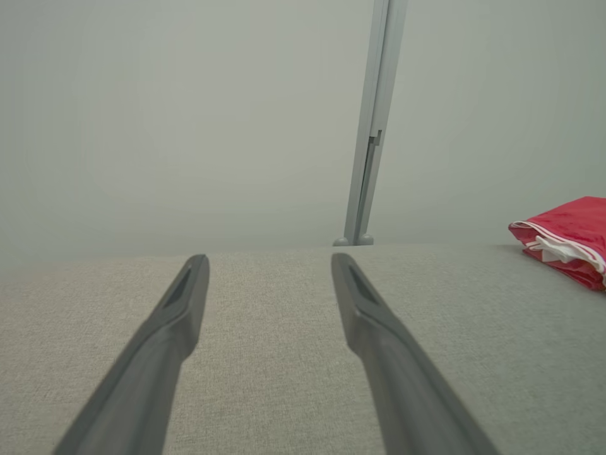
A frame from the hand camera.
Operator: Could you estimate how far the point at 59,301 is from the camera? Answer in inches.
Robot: Roughly 12.9 in
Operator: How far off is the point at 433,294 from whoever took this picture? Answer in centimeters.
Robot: Roughly 36.8 cm
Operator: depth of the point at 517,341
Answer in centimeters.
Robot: Roughly 30.5 cm
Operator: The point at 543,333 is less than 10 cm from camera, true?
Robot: No
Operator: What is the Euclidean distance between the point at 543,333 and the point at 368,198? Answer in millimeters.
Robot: Roughly 502 mm
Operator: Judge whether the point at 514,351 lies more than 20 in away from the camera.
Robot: No
